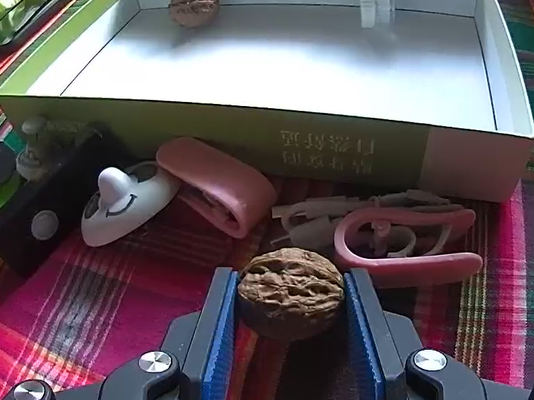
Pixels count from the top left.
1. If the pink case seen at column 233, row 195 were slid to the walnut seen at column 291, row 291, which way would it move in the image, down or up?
down
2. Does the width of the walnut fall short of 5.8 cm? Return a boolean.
true
